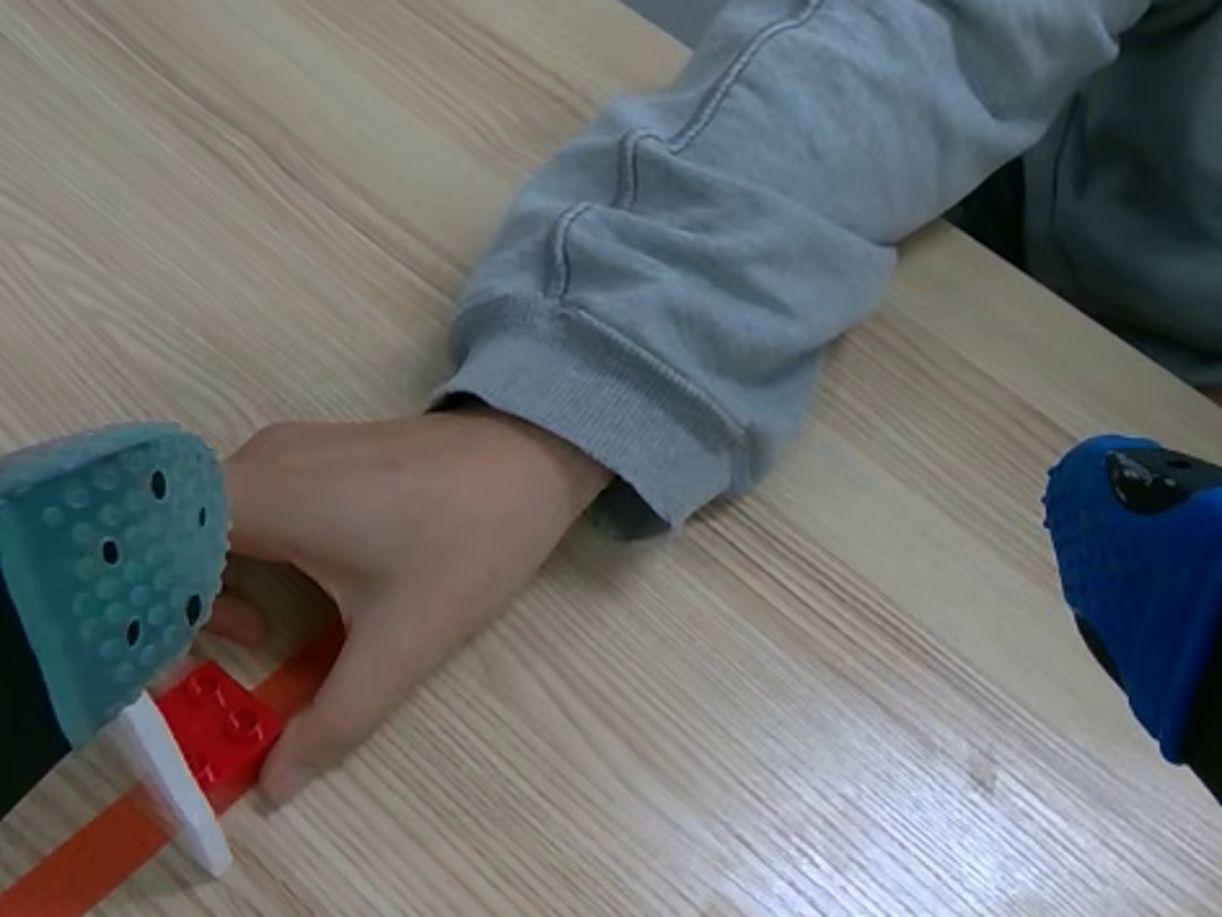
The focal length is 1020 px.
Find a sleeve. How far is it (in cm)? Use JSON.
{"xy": [671, 278], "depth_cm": 33.8}
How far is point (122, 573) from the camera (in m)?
0.10
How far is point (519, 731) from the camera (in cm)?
32.2
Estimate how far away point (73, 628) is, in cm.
9.2
